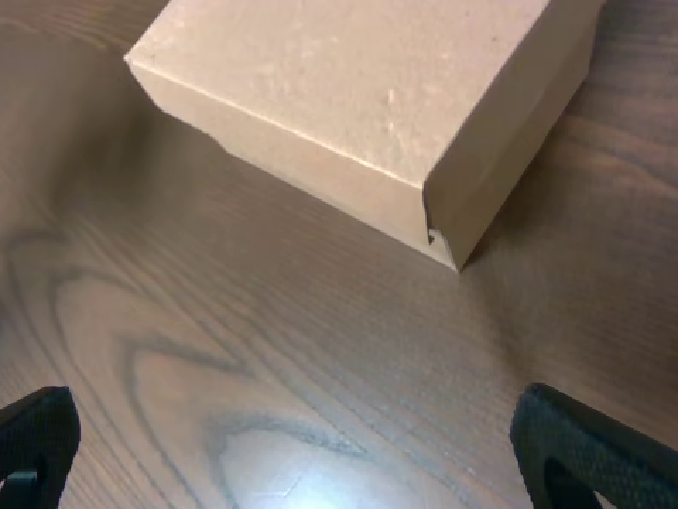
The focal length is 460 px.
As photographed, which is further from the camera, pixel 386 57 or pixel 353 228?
pixel 353 228

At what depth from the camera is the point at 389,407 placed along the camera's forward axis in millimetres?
237

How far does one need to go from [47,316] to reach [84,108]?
21.4cm

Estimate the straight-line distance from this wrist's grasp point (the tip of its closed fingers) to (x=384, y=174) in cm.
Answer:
9.7

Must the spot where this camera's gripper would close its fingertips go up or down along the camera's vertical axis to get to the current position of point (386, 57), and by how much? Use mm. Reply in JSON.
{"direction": "up", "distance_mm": 112}

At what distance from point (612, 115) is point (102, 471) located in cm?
36.3

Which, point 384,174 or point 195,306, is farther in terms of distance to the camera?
point 195,306

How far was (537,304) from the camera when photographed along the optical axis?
0.762ft

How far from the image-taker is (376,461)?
0.755 feet

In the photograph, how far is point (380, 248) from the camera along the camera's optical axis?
27.0 centimetres

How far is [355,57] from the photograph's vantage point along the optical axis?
188 millimetres

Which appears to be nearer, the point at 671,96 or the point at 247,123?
the point at 247,123

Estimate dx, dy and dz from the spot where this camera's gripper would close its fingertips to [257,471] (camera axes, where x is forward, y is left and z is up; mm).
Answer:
(153, 35, -84)

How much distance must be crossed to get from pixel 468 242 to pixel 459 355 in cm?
5.6

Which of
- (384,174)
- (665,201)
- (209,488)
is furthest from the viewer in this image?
(209,488)

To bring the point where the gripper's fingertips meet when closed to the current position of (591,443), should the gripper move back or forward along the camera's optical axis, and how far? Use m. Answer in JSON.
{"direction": "back", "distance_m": 0.020}

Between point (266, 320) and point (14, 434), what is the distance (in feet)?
0.679

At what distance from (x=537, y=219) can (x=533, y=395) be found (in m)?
0.174

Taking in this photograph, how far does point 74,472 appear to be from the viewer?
286 millimetres

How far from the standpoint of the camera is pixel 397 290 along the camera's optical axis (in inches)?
10.14

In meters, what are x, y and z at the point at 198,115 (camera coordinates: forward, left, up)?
(0.240, 0.076, 0.075)

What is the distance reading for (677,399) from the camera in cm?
20.2

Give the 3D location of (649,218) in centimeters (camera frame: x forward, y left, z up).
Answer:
(23.0, -14.5, 1.7)

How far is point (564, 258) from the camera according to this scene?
236mm

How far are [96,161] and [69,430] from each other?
36.6cm

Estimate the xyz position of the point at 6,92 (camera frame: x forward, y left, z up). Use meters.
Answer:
(0.503, 0.395, 0.193)

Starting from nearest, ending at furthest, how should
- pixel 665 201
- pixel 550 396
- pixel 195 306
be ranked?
pixel 550 396 → pixel 665 201 → pixel 195 306
